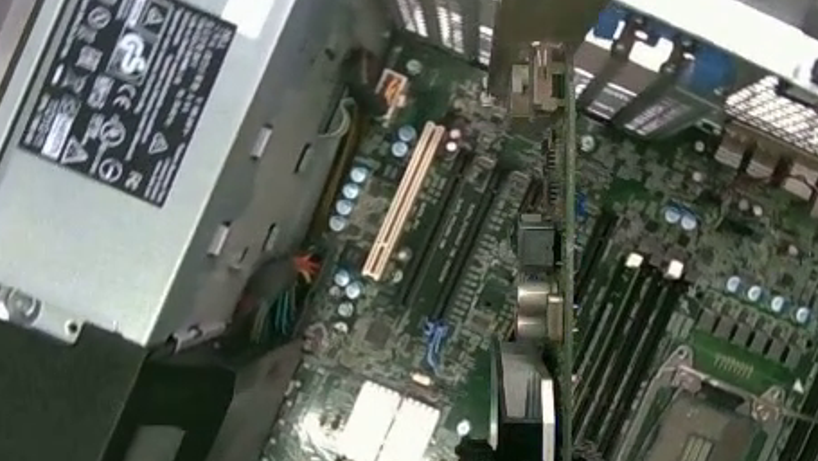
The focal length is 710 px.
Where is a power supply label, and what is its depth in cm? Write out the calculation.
Position in the image: (135, 63)
Edge pixels: (54, 55), (200, 116)
Apparent size = sqrt((200 - 54)^2 + (116 - 55)^2) = 158 px
Actual size: about 5.0 cm
Depth = focal length * actual size / apparent size = 710 * 5.0 / 158 = 22.5 cm
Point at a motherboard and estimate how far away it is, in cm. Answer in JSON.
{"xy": [746, 283], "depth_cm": 38.0}
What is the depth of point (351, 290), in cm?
36.6
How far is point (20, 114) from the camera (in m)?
0.22
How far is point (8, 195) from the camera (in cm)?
22.5
